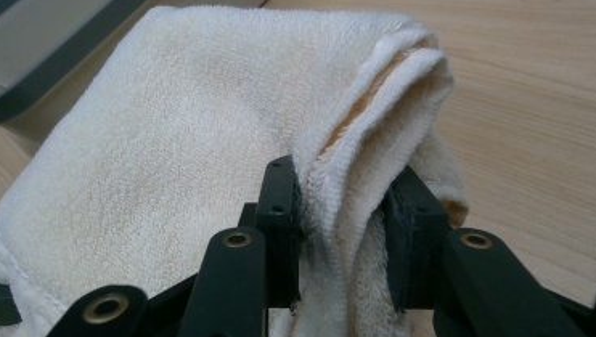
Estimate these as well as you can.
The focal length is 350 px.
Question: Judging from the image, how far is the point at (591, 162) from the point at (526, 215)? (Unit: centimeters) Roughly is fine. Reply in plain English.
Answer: The actual distance between the point at (591, 162) and the point at (526, 215) is close to 4 cm.

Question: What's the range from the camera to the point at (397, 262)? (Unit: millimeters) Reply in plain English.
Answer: The distance between the lens and the point at (397, 262) is 77 mm.

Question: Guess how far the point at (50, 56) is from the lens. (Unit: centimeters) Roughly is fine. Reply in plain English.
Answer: Along the camera's viewing axis, the point at (50, 56) is 21 cm out.

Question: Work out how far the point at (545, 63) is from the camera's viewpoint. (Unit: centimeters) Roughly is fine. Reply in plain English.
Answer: The estimated depth of the point at (545, 63) from the camera is 19 cm.

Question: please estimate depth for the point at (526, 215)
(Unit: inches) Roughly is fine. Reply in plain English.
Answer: In camera coordinates, the point at (526, 215) has a depth of 6 in.

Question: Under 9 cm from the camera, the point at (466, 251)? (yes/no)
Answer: yes

